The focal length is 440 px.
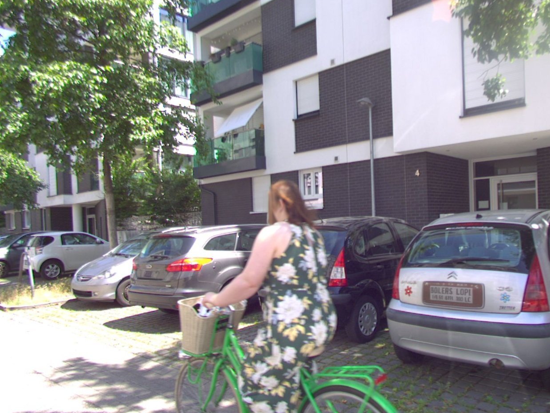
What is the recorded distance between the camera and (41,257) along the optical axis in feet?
48.7

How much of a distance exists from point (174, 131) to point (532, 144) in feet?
29.0

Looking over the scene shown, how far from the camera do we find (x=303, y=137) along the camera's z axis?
46.6ft

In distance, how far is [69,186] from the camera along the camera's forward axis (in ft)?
92.3

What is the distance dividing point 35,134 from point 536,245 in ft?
32.4

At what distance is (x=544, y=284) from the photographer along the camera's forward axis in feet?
10.8

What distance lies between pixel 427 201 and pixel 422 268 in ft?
25.0

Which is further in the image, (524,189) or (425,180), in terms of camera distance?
(524,189)

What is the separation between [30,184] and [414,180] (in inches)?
694

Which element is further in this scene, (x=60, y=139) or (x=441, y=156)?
(x=441, y=156)

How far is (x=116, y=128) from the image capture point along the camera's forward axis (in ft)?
38.8

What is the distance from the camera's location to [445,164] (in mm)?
11826

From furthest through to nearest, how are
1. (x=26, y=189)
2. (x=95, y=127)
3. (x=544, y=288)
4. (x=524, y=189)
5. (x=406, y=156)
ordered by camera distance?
(x=26, y=189) → (x=524, y=189) → (x=406, y=156) → (x=95, y=127) → (x=544, y=288)

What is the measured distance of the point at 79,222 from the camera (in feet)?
93.4

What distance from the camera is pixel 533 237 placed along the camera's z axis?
3984mm

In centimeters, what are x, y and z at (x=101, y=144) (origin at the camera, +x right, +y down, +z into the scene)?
(-428, -150, 1177)

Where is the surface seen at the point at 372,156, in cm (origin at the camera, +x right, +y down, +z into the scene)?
(272, -135, 1207)

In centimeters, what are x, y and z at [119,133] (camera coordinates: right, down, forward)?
(-382, -175, 1172)

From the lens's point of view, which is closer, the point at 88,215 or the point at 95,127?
the point at 95,127

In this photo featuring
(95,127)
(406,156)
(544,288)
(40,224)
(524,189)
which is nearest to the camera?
(544,288)

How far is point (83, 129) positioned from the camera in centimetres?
1076

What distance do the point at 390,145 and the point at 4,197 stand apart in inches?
789

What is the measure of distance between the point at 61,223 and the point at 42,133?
76.9ft
